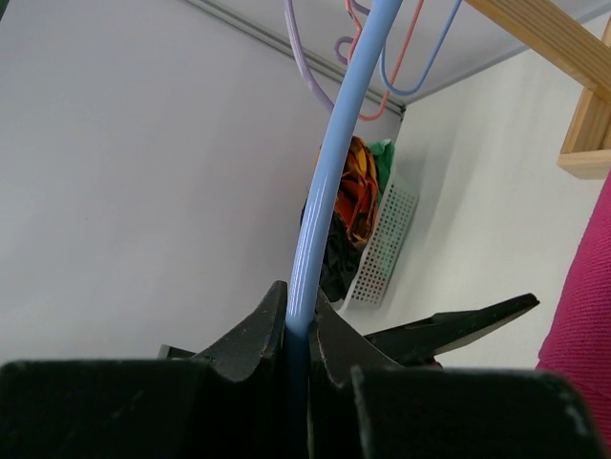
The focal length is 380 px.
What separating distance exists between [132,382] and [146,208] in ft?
3.02

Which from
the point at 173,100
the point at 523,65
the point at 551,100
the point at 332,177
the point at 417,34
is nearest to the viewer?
the point at 332,177

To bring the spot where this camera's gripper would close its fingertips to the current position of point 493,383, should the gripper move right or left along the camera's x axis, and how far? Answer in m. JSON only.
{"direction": "right", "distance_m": 0.021}

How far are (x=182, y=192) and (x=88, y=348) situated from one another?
418 mm

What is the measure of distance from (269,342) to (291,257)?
3.040 ft

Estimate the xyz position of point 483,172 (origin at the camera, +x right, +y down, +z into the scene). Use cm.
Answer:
(32.1, -10.8, 67.0)

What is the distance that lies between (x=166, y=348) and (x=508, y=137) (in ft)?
2.10

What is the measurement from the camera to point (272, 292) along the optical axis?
12.3 centimetres

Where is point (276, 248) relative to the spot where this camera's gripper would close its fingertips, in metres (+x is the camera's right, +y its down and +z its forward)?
(-0.073, 0.021, 0.844)

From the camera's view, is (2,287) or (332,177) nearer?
(332,177)

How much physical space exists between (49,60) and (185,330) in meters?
0.68

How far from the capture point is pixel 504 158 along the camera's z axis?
63.7 centimetres

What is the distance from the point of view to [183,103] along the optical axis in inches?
35.27

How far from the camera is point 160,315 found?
0.90 metres

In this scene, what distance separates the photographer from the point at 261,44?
0.95m

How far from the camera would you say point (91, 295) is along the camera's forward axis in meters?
0.85

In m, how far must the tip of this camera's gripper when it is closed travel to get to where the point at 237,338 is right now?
0.07

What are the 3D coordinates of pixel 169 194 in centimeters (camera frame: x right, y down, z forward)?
(-32.6, -9.1, 89.4)

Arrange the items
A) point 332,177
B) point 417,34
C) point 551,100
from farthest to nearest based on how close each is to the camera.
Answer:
point 417,34 → point 551,100 → point 332,177

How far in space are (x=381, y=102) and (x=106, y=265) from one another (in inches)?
32.64

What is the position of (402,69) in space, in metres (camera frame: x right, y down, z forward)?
(0.238, -0.400, 0.912)

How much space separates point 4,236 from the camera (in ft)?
2.57

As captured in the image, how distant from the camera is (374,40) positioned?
0.298 feet

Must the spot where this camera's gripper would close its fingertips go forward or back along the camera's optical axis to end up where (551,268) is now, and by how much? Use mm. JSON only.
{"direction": "forward", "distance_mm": 346}

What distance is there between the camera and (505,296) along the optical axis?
545 millimetres

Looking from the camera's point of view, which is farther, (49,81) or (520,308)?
(49,81)

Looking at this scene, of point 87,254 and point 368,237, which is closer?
point 368,237
